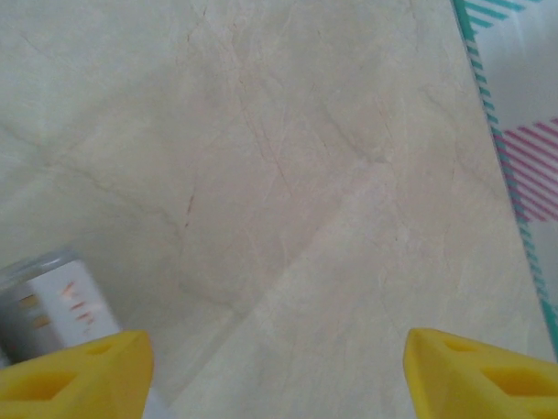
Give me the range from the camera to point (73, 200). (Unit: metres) 0.17 m
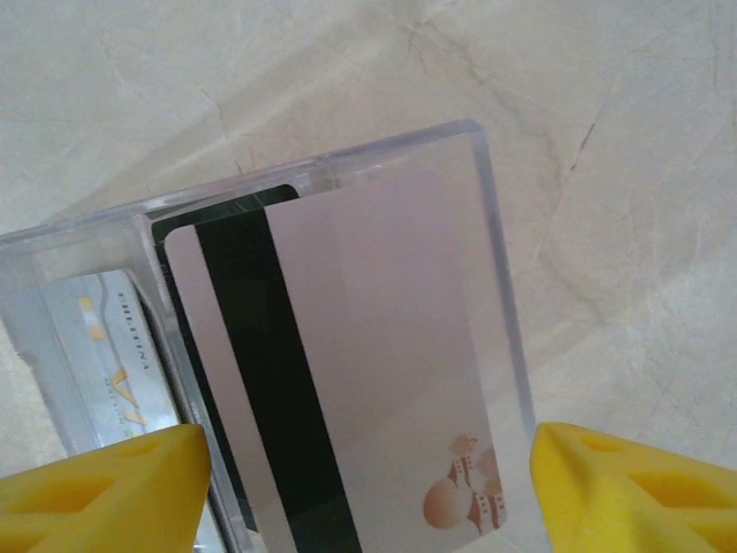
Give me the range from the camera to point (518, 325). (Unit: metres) 0.16 m
